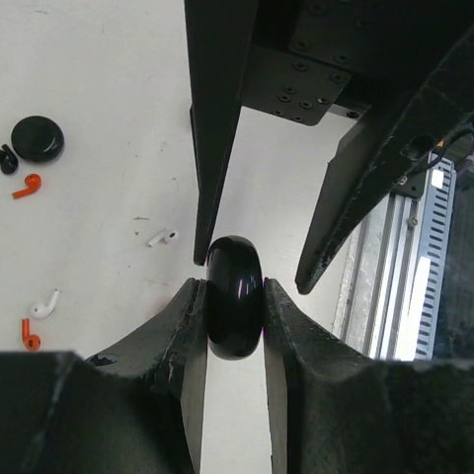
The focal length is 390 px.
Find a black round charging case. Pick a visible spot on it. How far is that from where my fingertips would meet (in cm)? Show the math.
Where the fingertips would meet: pixel (236, 287), depth ~ 14.9 cm
Black round charging case: pixel (234, 310), depth ~ 13.6 cm
Ahead = object depth - fingertip depth = 13.6 - 14.9 = -1.3 cm
Right of the fingertips ~ -0.1 cm
Down from the fingertips ~ 0.6 cm
Distance = sqrt(ahead**2 + right**2 + down**2) = sqrt((-1.3)**2 + (-0.1)**2 + 0.6**2) = 1.4 cm
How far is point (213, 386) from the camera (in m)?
0.387
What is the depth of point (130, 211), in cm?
40.6
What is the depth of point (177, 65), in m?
0.452
